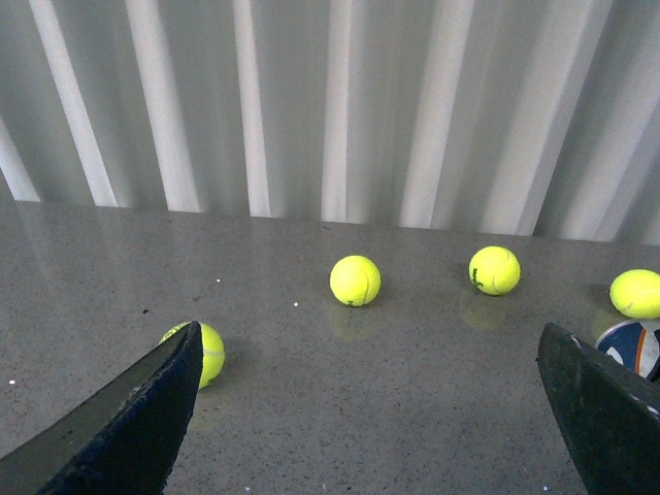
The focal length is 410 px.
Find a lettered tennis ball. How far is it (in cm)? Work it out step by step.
Position in the image: (354, 275)
Edge pixels: (330, 280), (380, 280)
Span in pixels = 380 − 330 = 50 px
True span ≈ 6.5 cm
Depth = focal length × true span ÷ span in pixels = 410 × 6.5 ÷ 50 = 53.3 cm
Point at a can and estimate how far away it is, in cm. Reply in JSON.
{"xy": [631, 342], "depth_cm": 40.2}
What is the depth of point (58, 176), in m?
0.784
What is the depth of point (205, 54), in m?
0.640
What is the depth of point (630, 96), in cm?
62.5
